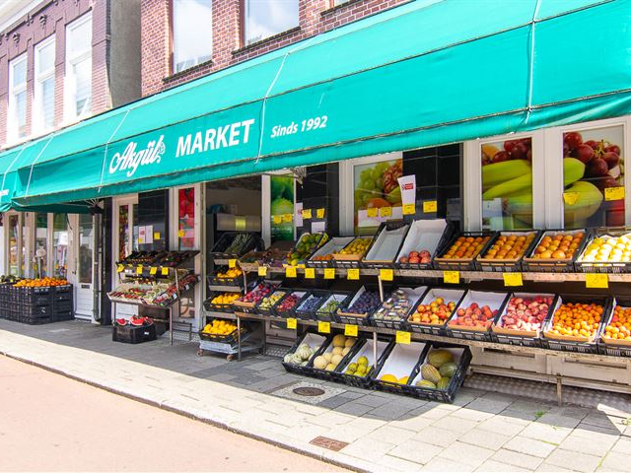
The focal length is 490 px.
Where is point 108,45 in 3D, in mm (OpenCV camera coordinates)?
(-5258, -4862, 12685)

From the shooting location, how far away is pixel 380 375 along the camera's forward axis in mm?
6221

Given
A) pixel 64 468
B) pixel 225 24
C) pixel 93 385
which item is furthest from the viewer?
pixel 225 24

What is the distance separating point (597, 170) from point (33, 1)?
16882 mm

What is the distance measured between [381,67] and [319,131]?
36.7 inches

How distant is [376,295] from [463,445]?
2.58 meters

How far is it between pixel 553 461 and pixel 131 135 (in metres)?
7.29

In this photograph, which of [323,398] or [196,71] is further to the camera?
[196,71]

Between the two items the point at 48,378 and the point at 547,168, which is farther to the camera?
the point at 48,378

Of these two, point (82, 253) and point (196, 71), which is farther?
point (82, 253)

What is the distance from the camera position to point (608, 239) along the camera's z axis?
511 centimetres

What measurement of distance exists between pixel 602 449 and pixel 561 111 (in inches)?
117

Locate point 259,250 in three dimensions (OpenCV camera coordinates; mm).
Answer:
(-992, 255, 8813)

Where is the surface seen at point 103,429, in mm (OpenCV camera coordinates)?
(-2261, 2053, 5304)

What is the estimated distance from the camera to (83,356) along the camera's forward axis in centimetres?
877

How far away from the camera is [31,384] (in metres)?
7.22

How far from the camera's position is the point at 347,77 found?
5328mm

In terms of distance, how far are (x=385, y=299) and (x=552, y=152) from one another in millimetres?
2795

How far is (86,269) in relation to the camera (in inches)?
532

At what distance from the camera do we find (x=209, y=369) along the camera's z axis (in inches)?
297

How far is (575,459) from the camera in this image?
13.4 feet

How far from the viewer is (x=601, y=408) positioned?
5.21m

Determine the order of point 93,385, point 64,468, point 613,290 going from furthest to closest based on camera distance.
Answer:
1. point 93,385
2. point 613,290
3. point 64,468
